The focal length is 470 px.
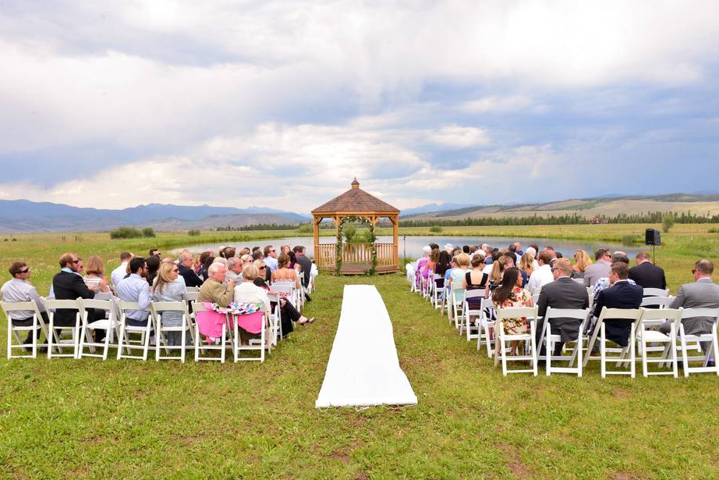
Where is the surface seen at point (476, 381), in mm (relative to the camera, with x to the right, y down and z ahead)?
(1386, 1678, 5578)

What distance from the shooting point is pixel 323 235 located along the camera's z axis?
71372mm

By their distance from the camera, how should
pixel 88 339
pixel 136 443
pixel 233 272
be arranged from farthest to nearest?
pixel 233 272, pixel 88 339, pixel 136 443

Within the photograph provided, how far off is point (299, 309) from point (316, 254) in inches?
364

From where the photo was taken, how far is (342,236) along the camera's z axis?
20.6 m

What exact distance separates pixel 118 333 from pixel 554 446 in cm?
565

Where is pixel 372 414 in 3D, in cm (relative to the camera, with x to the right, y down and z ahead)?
(13, 170, 458)

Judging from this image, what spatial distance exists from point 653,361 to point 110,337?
24.2 ft

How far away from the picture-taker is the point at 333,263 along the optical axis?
19.5 meters

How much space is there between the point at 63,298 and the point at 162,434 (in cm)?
350

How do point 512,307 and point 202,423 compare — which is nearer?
point 202,423

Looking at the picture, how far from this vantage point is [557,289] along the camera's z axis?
5.87 meters

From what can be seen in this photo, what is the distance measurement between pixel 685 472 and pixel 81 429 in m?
5.08

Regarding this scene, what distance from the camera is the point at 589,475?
3498mm

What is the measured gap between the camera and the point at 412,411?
15.3ft

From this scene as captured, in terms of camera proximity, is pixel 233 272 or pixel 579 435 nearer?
pixel 579 435

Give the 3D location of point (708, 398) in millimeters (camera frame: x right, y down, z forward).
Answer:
(3682, 1672, 4930)

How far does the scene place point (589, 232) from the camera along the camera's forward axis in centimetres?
6002

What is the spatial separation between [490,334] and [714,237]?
37.1 m

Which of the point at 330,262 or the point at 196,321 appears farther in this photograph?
the point at 330,262

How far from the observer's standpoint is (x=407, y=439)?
4.08 meters

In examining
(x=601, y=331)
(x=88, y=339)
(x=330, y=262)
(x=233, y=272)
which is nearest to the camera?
(x=601, y=331)

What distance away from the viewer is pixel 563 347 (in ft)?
20.4
